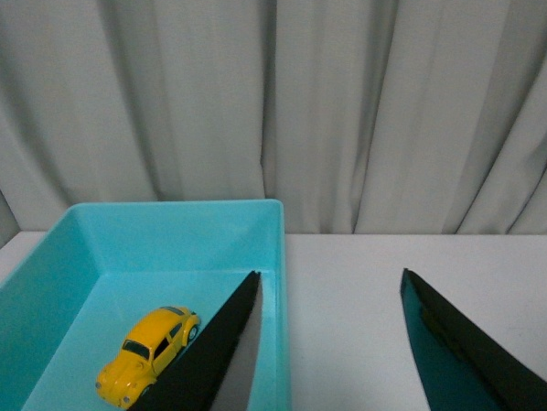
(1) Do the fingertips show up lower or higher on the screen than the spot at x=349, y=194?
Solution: lower
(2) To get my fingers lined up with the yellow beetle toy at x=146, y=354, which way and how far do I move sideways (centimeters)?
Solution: left: 13.7 cm
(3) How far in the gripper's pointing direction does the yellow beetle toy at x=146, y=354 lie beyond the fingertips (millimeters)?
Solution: 130 mm
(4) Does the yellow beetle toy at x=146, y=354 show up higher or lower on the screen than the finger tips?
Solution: lower
